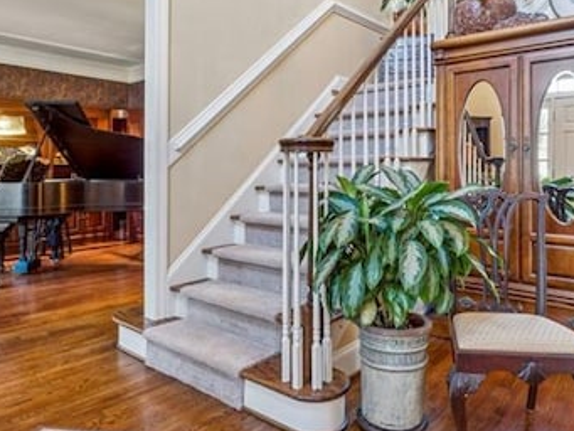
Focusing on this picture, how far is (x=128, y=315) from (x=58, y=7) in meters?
3.60

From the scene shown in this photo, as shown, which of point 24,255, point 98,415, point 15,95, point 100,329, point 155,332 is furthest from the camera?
point 15,95

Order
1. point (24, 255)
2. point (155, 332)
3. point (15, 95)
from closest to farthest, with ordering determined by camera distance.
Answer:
point (155, 332)
point (24, 255)
point (15, 95)

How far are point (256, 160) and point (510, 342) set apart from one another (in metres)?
2.21

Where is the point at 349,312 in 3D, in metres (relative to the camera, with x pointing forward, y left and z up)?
(1.87, -0.25, -0.37)

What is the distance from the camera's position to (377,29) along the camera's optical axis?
463 cm

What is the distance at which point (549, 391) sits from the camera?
7.79 feet

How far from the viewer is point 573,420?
2103 millimetres

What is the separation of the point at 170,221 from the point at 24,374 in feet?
3.58

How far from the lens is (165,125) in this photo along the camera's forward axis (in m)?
2.85

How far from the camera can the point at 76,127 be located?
14.8ft

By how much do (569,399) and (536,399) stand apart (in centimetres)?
21

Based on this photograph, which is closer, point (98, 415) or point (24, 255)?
point (98, 415)

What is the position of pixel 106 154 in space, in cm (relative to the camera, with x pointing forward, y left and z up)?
(493, 182, 65)

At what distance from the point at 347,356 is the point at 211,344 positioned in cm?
71

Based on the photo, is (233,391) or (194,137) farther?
(194,137)

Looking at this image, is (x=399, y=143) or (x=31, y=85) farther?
(x=31, y=85)

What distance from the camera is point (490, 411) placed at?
2187 millimetres

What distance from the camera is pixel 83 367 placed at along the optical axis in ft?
9.18

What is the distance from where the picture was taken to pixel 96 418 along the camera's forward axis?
225 centimetres

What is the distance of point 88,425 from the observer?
2.18m

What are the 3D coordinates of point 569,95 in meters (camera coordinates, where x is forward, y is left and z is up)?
(2.46, -1.56, 0.66)

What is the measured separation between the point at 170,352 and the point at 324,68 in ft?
8.67
